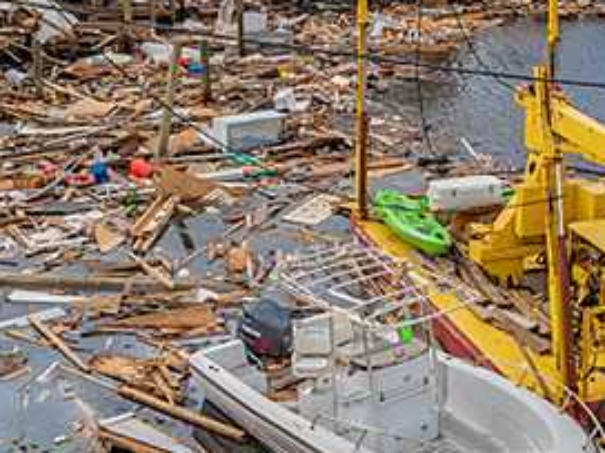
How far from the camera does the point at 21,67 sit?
3324 centimetres

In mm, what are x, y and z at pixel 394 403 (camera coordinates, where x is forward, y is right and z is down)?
(11816, 957, 1812)

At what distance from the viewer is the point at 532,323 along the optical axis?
1454 centimetres

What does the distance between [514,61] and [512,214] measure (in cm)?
2810

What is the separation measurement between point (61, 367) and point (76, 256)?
436 cm

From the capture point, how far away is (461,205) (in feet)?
58.5

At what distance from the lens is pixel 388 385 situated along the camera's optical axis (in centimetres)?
1177

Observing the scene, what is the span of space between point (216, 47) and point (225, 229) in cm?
1674

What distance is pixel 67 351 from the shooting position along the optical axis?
15712 millimetres

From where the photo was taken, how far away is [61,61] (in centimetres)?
3522

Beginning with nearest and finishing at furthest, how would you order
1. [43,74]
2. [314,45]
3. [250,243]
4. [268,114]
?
[250,243], [268,114], [43,74], [314,45]

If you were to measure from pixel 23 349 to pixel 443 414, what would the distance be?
6.47 m

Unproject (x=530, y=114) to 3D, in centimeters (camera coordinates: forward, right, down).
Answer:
(1534, 308, -152)

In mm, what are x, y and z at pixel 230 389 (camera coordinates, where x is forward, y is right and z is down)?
(13075, -797, 1834)

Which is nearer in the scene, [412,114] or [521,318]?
[521,318]

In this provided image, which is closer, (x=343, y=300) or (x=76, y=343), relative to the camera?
(x=343, y=300)

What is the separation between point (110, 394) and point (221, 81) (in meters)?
20.3

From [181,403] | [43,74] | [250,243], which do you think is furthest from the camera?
[43,74]

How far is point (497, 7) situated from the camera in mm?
52623

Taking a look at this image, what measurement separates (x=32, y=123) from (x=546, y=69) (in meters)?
17.7

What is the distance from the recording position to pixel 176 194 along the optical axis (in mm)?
22183

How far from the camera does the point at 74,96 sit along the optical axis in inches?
1212
